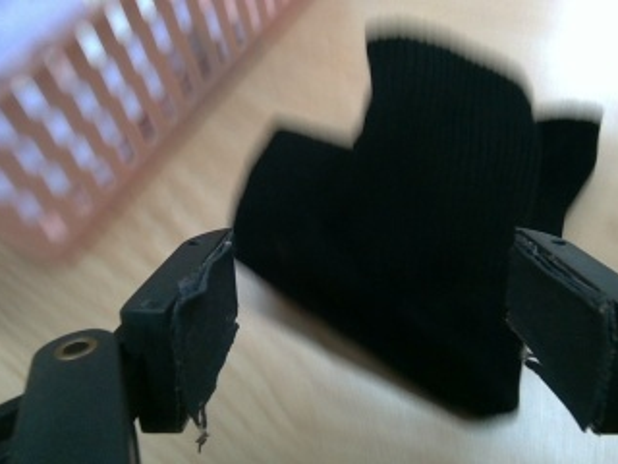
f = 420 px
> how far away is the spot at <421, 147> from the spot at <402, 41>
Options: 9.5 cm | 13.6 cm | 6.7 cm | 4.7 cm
6.7 cm
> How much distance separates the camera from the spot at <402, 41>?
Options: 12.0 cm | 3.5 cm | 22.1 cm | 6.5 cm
22.1 cm
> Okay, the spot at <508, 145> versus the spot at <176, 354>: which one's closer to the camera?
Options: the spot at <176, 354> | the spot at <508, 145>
the spot at <176, 354>
